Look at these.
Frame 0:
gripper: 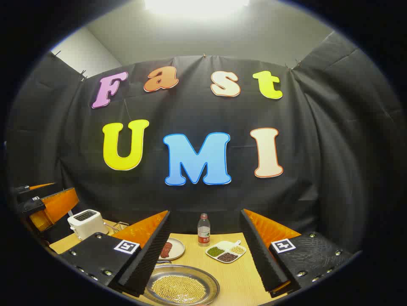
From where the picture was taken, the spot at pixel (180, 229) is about 0.664 m away.
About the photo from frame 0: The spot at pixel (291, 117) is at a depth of 0.703 m.
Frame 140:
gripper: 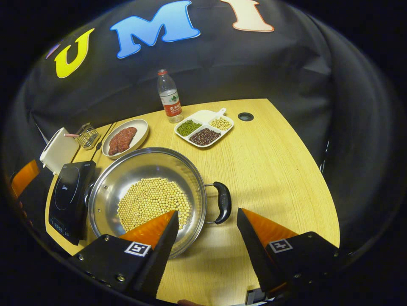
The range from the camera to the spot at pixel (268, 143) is 0.344 m.
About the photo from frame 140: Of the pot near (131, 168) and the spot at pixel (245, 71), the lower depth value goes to the pot near (131, 168).
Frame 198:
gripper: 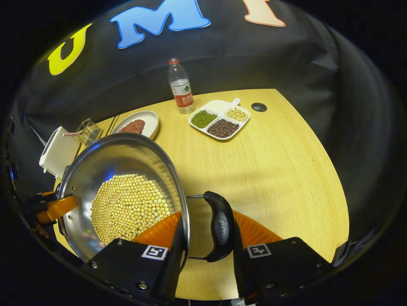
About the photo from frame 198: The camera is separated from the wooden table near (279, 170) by 0.277 m.
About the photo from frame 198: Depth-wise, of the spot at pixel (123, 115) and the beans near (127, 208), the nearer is the beans near (127, 208).
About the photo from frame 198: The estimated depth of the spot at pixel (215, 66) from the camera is 0.413 m.
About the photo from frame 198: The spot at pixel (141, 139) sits 0.172 m from the camera.
